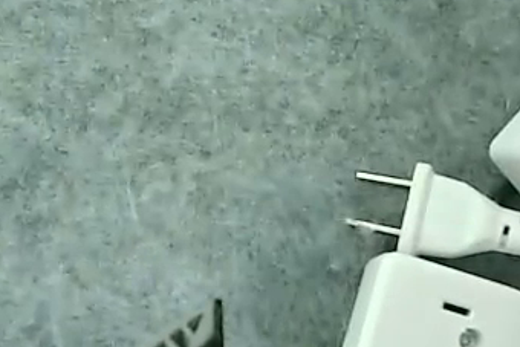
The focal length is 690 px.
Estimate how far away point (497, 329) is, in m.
0.161
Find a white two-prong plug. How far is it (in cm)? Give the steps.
Location: (450, 222)
Edge pixels: (443, 257), (473, 188)
Size in pixels = √((473 - 443)² + (257 - 188)²) = 75 px
Actual size ≈ 1.8 cm
Depth = focal length · actual size / size in pixels = 690 · 1.8 / 75 = 16.6 cm
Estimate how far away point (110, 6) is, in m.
0.184
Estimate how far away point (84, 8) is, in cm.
18.3
